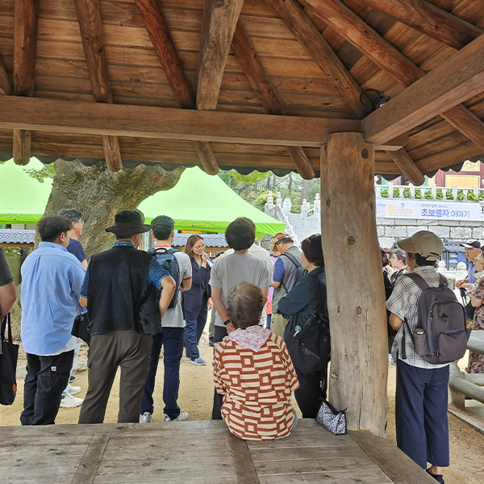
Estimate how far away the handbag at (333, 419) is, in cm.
284.2
